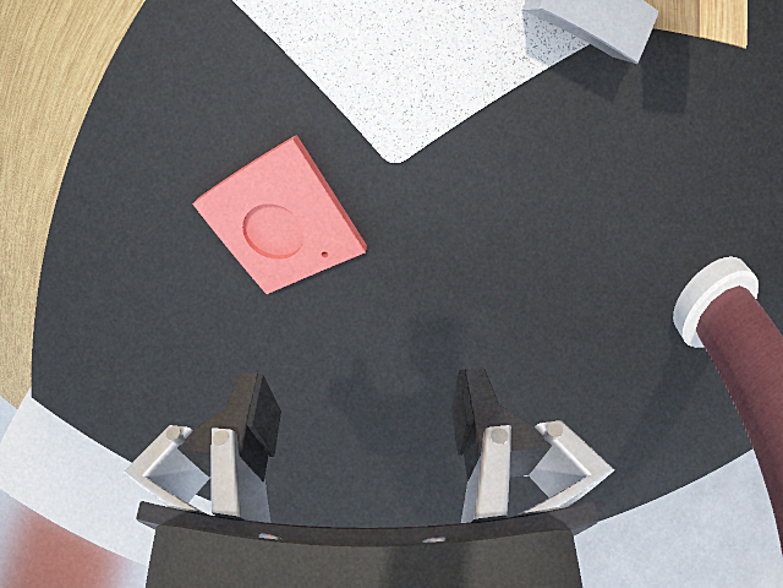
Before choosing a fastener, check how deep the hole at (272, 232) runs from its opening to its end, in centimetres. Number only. 0.5
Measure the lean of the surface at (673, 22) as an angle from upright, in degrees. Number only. 0
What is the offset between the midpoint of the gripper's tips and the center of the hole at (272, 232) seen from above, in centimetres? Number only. 6.9
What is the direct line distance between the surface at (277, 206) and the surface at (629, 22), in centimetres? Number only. 21.2
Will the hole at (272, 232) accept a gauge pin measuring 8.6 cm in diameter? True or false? false
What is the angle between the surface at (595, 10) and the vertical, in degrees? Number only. 90
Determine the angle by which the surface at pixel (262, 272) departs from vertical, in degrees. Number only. 90
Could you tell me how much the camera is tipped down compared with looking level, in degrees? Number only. 49
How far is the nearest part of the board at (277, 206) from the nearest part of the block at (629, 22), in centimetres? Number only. 13.4
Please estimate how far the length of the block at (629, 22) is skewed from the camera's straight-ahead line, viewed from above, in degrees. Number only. 76
